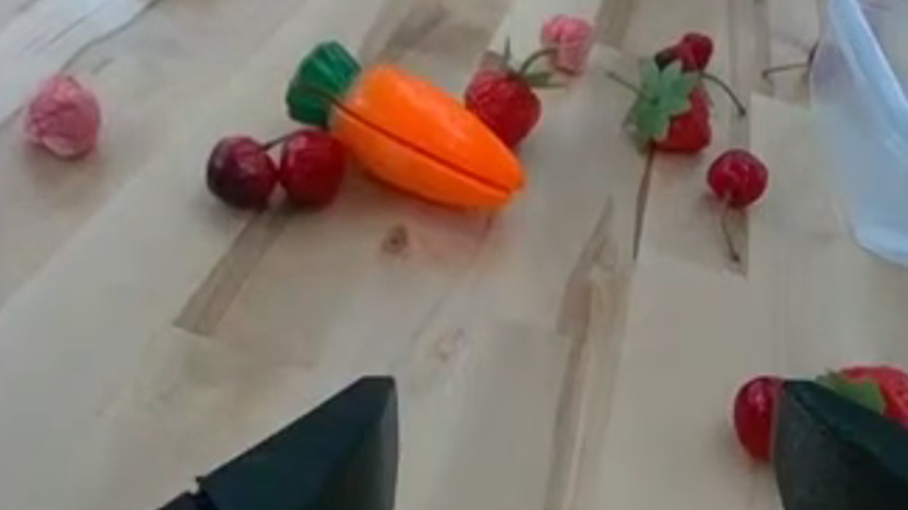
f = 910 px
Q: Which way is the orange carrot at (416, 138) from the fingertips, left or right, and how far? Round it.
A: 2 inches to the left.
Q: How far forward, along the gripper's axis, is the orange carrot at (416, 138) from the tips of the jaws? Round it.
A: 9 inches.
